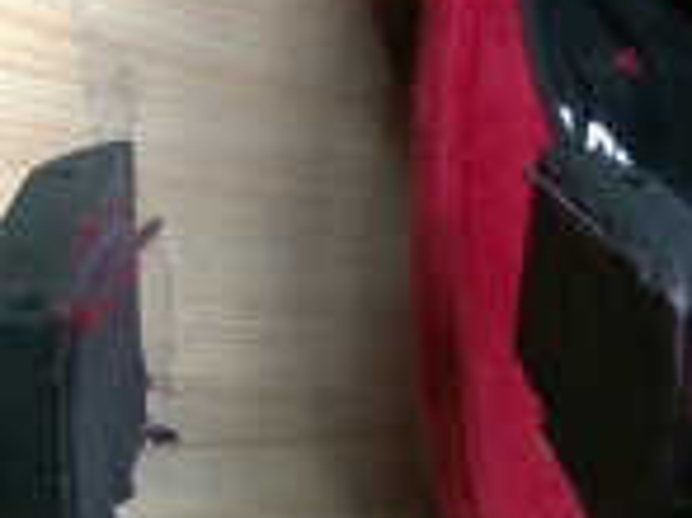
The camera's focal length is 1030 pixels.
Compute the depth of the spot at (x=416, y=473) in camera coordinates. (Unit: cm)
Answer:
16.7 cm.
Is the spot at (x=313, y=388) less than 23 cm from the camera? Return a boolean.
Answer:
True
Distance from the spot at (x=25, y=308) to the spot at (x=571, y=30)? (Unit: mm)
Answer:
204 mm.
